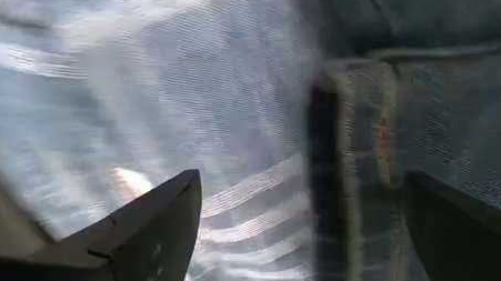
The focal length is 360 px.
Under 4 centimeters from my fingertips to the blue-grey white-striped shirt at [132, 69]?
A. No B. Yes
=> A
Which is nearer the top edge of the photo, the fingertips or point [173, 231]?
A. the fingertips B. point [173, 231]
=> A
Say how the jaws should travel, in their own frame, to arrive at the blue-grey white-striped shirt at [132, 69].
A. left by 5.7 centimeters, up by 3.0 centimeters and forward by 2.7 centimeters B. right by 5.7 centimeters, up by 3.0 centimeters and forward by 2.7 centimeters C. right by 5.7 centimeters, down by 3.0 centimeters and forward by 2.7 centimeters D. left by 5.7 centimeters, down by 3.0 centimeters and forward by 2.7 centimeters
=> A
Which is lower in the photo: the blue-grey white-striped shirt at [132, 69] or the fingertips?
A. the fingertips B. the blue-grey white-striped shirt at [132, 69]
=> A
